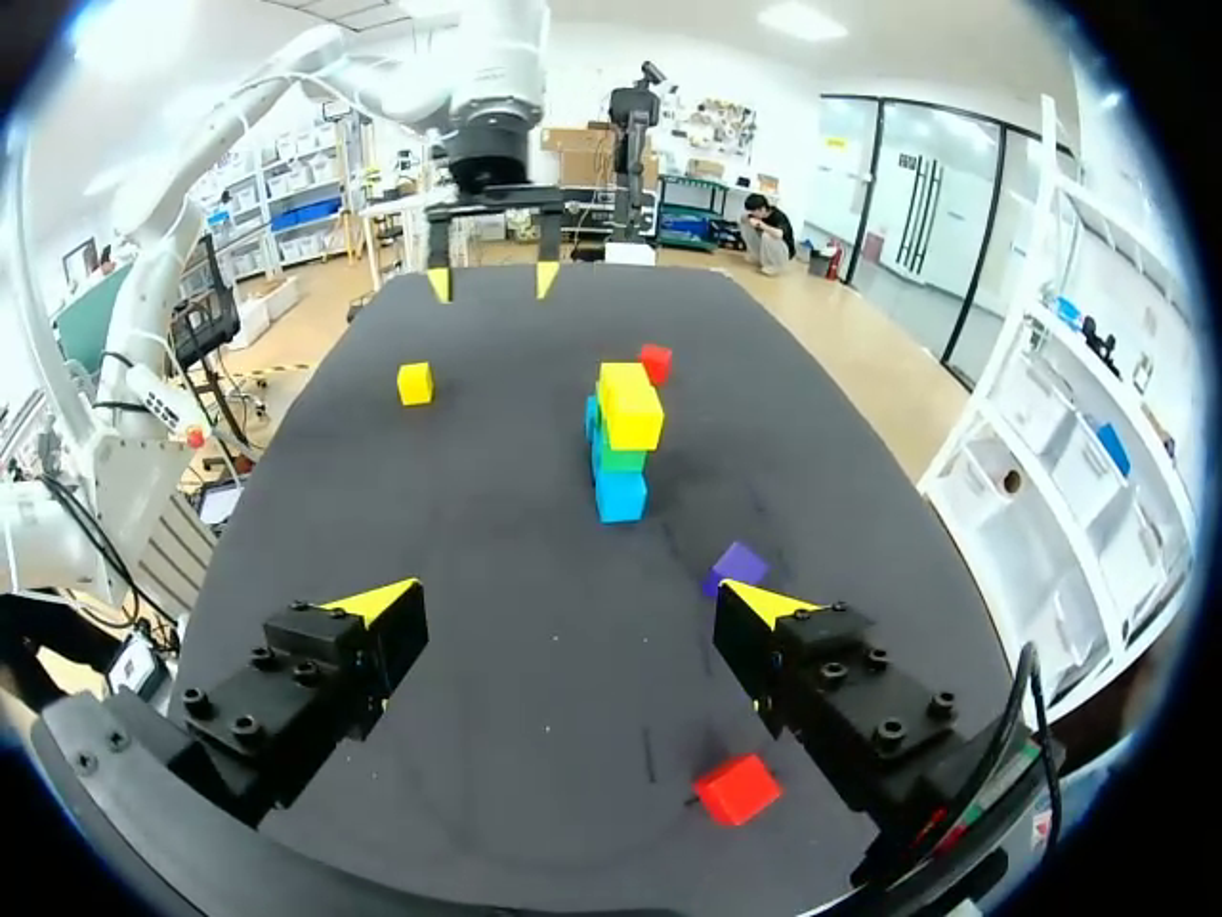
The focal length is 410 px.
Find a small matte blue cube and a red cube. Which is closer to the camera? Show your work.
Small matte blue cube: pixel (621, 491), depth ≈ 27.6 cm
Red cube: pixel (655, 358), depth ≈ 41.3 cm
Depths: 27.6 < 41.3
Closer to the camera: small matte blue cube
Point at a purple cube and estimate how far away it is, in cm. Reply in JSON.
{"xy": [739, 564], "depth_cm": 23.2}
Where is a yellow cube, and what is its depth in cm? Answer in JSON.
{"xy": [631, 402], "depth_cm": 25.1}
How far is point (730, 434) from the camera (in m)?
0.372
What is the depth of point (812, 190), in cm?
375.5
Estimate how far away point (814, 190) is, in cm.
375.4
